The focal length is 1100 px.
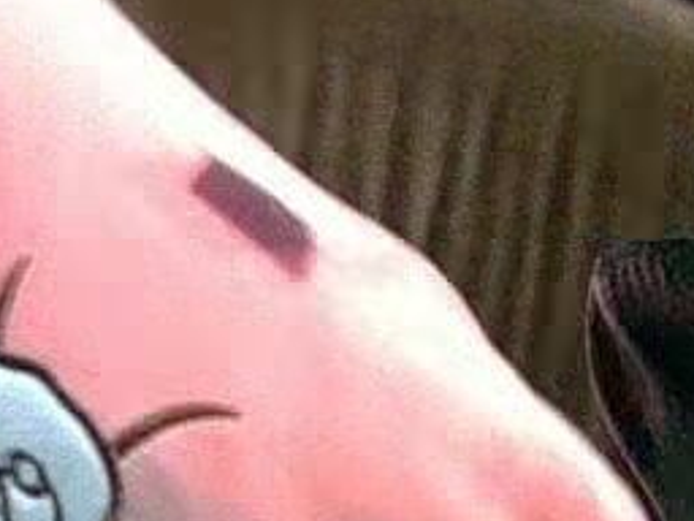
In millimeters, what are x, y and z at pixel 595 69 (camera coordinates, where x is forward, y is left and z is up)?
(769, -162, 129)

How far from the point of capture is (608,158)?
30.04 inches

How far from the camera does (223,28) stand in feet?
2.379

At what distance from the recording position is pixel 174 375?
257 mm

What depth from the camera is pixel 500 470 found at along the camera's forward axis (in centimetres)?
24.9

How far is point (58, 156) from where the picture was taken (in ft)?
0.807

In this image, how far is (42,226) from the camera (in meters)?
0.249

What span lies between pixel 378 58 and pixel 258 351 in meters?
0.520

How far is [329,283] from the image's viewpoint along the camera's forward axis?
255mm

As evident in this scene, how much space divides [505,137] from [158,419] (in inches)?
21.54

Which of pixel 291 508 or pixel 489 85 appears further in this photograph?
pixel 489 85

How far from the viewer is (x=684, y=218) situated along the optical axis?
29.79 inches

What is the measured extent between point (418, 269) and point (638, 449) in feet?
0.529

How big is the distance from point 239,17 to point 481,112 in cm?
17.5

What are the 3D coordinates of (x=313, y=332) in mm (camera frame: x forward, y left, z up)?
(255, 9, -16)

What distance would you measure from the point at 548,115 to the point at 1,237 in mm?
564

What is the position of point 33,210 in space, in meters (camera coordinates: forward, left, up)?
(0.249, 0.073, 0.011)

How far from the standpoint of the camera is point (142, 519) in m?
0.250

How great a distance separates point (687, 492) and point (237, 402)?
0.172 m
